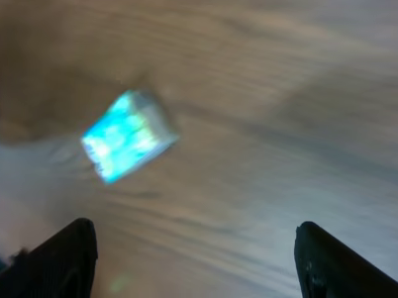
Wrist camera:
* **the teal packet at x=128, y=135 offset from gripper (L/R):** left by 5.4 centimetres
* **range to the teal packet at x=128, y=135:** 24.7 centimetres
